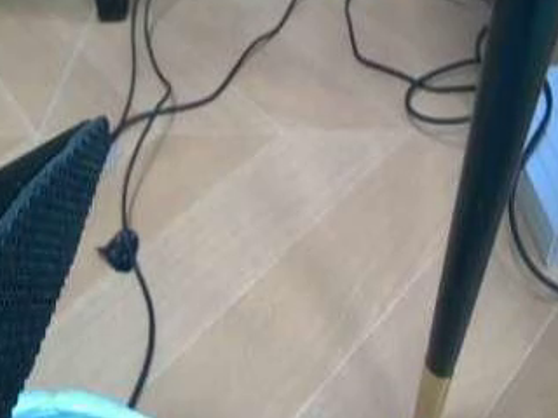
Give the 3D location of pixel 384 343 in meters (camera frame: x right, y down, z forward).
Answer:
(0.123, 0.115, 0.663)

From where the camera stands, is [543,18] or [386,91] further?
[386,91]

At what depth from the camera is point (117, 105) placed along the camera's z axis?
93.2 centimetres

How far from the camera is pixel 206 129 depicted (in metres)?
0.885

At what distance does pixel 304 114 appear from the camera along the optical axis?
2.927 feet

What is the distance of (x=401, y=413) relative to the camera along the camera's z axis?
61.7 centimetres

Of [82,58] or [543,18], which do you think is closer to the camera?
[543,18]

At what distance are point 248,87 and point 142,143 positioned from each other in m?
0.189

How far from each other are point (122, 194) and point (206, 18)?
361 mm

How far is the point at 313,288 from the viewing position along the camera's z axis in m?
0.711

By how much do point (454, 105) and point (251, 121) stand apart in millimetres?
321

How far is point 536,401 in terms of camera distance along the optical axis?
0.613 metres

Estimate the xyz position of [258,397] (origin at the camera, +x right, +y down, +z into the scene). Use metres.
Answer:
(-0.021, 0.154, 0.638)

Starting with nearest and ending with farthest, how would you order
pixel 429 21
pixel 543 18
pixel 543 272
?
1. pixel 543 18
2. pixel 543 272
3. pixel 429 21

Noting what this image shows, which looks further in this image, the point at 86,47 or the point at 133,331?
the point at 86,47

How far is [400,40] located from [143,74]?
45.5cm

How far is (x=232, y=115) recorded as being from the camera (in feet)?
2.949

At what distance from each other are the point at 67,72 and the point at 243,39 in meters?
0.315

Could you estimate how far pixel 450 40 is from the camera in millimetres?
975

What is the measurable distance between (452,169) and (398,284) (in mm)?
182

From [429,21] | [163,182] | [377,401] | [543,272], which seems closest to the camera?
[377,401]

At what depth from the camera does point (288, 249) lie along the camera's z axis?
745 millimetres

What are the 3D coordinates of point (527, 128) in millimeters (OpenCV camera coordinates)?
(176, -43, 392)
